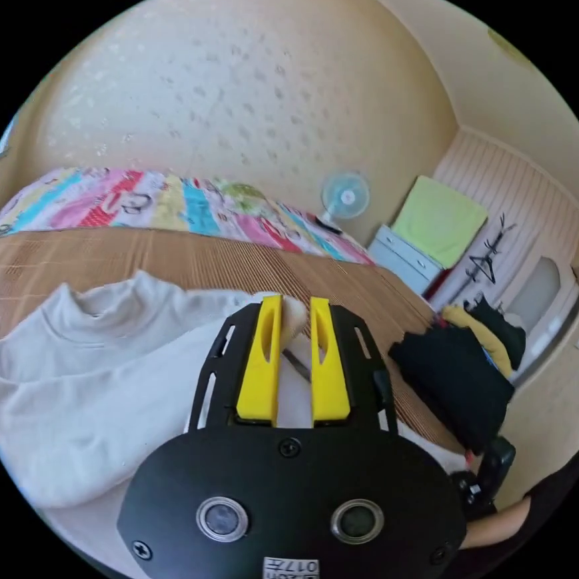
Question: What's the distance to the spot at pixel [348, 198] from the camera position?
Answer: about 49.8 inches

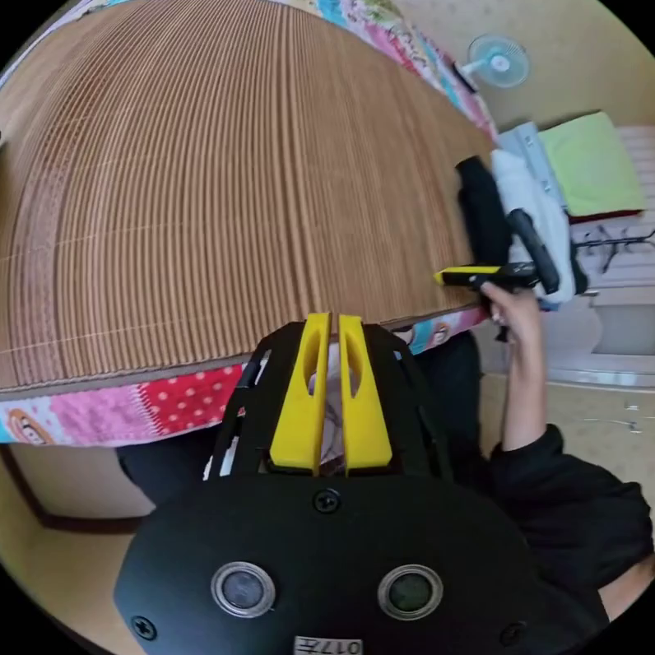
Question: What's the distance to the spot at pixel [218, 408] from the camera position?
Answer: about 8.3 inches

